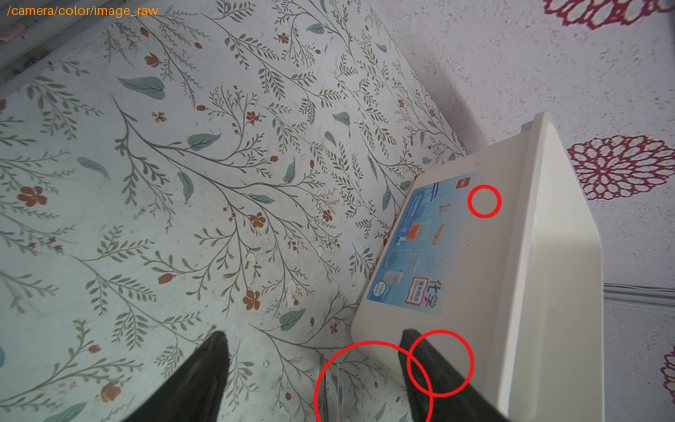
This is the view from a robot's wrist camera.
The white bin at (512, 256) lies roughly 7 inches from the fingertips.
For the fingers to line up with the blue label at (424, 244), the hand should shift 5 inches to the right.
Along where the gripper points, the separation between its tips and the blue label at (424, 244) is 7 inches.
